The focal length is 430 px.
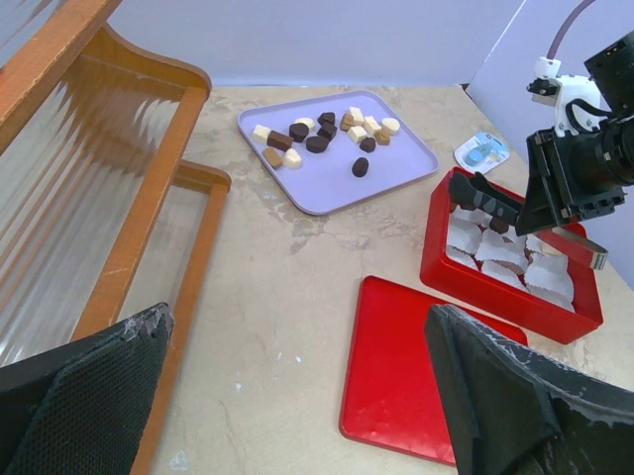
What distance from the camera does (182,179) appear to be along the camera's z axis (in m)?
0.549

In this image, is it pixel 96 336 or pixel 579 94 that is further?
pixel 579 94

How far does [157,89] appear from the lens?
0.442 meters

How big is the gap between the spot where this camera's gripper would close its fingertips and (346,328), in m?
0.372

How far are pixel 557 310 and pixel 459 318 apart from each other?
1.664 ft

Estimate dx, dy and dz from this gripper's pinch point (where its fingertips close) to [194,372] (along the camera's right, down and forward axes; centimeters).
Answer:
(-12.0, 10.9, 28.1)

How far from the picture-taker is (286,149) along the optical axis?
2.121ft

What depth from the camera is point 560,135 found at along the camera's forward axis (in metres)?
0.416

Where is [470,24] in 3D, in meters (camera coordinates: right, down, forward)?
(0.312, -0.434, 0.854)

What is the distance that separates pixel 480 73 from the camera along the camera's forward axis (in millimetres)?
981

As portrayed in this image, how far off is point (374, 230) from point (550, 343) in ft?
0.976

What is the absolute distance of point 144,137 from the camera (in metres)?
0.492

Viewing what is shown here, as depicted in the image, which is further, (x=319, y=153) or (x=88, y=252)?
(x=319, y=153)

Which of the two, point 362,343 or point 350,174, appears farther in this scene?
point 350,174

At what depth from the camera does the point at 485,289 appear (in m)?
0.551

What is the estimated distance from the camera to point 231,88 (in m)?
0.714

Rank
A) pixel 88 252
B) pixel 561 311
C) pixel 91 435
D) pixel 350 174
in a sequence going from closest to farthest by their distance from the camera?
pixel 91 435 → pixel 88 252 → pixel 561 311 → pixel 350 174

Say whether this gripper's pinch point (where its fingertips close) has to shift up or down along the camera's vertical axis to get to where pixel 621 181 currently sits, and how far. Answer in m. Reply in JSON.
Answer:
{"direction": "up", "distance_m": 0.078}

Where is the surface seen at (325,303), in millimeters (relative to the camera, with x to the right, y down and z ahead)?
(11, 81, 522)

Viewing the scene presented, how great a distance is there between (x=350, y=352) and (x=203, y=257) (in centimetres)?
19.9

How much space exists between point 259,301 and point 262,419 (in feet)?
0.429

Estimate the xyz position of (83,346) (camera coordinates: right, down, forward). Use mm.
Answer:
(-54, 25, 99)

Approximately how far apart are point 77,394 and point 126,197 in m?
0.469

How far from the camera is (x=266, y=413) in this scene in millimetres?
426

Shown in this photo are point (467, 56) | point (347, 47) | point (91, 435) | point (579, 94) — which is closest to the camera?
point (91, 435)

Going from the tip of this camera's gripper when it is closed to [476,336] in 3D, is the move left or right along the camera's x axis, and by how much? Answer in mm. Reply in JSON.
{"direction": "right", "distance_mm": 44}

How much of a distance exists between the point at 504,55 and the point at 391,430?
0.837 metres
